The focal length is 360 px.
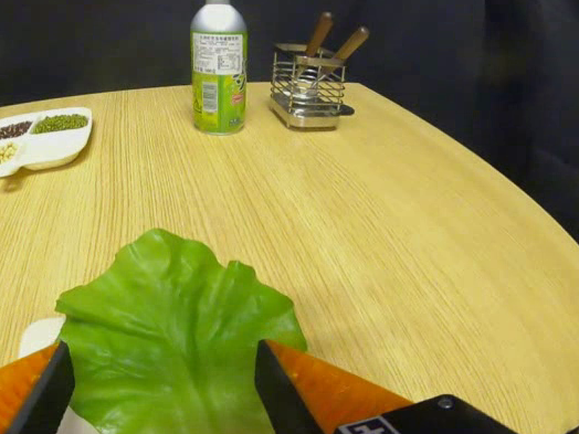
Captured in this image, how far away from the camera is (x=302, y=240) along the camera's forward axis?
274 mm

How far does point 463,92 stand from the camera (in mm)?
805

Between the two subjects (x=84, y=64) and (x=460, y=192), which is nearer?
(x=460, y=192)

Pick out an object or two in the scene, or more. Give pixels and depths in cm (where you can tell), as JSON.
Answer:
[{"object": "wire utensil holder", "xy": [309, 86]}, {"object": "green bottle", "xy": [217, 63], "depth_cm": 36.1}, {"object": "green lettuce leaf", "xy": [171, 367], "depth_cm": 13.3}]

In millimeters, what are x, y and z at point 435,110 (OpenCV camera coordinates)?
(392, -288, 832)

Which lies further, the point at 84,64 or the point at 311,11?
the point at 311,11

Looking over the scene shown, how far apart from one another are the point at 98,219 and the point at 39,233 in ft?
0.171

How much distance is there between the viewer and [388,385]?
0.170 metres

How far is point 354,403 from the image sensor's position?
99 millimetres

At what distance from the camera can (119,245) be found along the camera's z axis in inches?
9.49

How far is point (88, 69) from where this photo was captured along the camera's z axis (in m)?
0.569

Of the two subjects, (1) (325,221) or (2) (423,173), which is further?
(2) (423,173)

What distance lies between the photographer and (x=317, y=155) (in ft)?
1.317

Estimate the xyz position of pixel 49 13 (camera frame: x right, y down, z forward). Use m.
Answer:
(-0.408, -0.449, 0.463)

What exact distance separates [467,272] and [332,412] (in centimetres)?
21.3

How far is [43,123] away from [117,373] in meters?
0.425

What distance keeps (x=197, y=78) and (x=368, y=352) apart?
36.2cm

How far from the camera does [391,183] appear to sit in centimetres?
36.8
